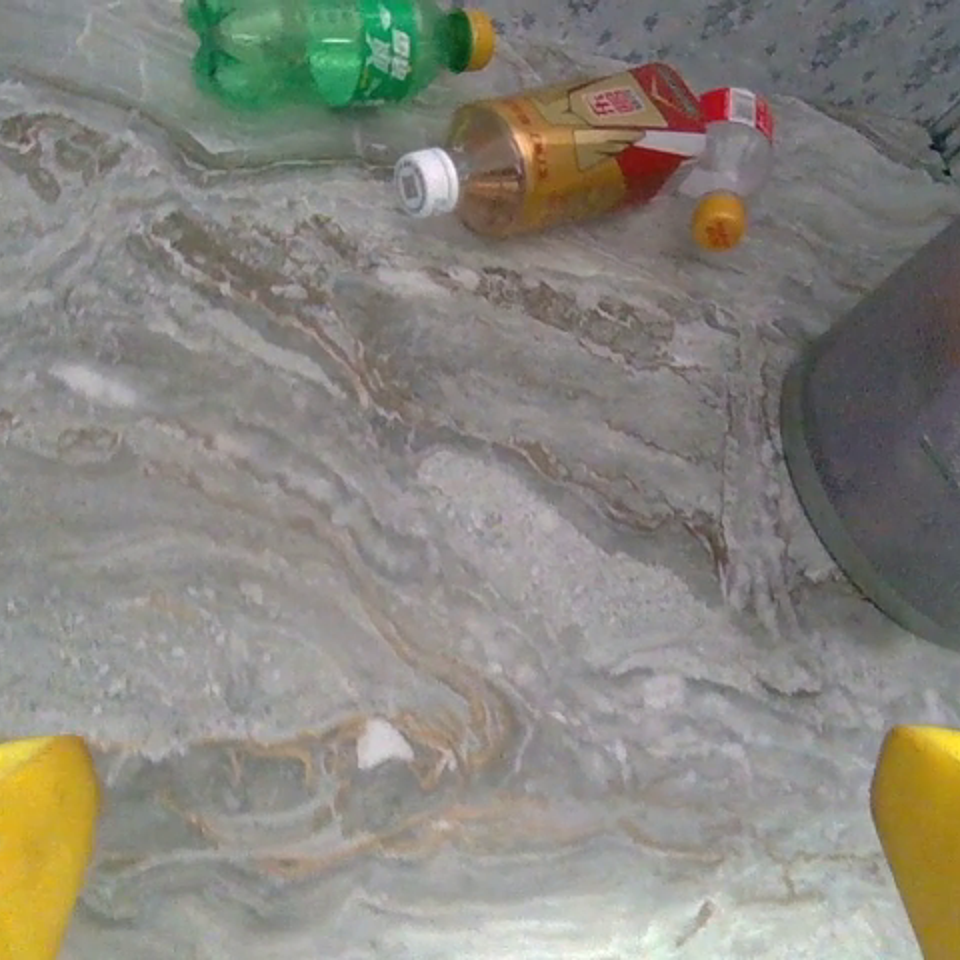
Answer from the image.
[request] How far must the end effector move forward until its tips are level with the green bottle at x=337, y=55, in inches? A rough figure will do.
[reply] 14 inches.
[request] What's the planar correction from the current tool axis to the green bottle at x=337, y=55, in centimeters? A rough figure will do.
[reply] 7 centimeters left and 9 centimeters up.
